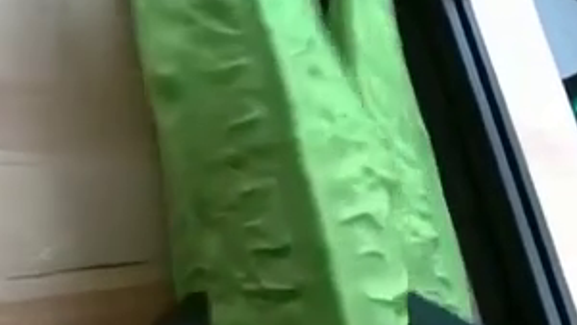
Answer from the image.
Q: What distance separates the green beans at pixel (285, 208) from the camera?
A: 84 millimeters
Q: Now find how far point (14, 256) is from the green beans at pixel (285, 208).
A: 42 millimeters
Q: Length of the straight line joining point (514, 308) and point (189, 304)?
A: 106 millimeters
Q: What is the direct line distance between point (197, 160) and point (145, 214)?
A: 22 millimeters
Q: how far away is point (552, 266) from point (235, 279)
A: 122 millimeters
